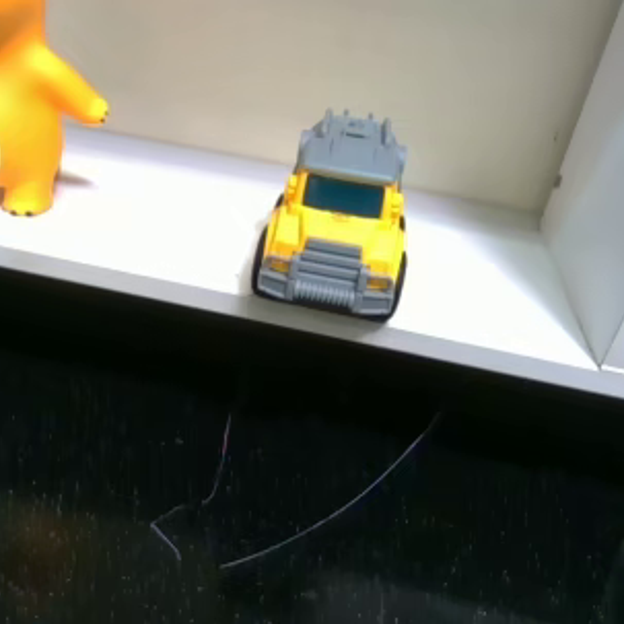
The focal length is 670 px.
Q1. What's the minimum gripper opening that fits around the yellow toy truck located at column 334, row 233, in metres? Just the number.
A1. 0.052

